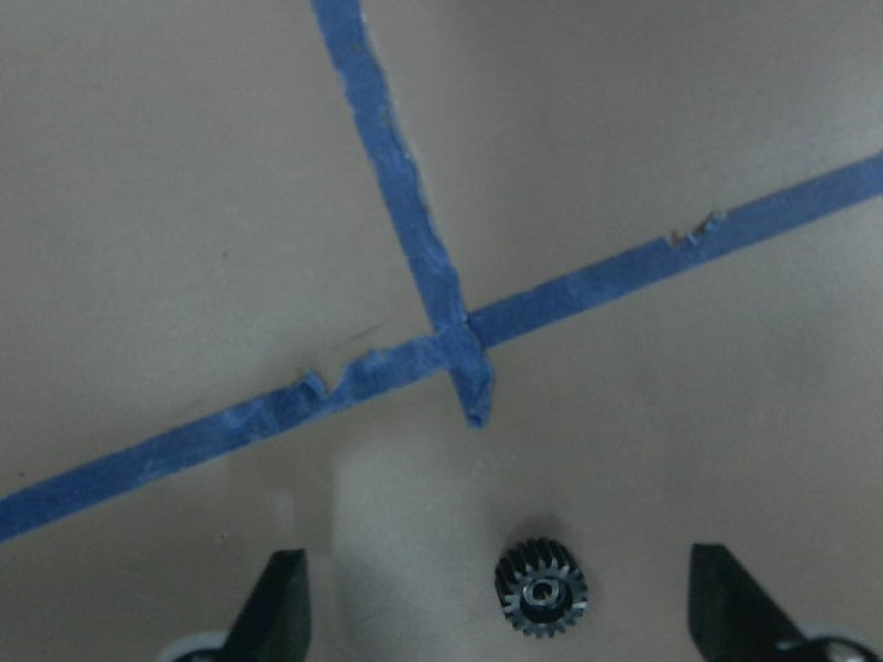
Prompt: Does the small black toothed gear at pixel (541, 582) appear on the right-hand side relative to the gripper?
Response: yes

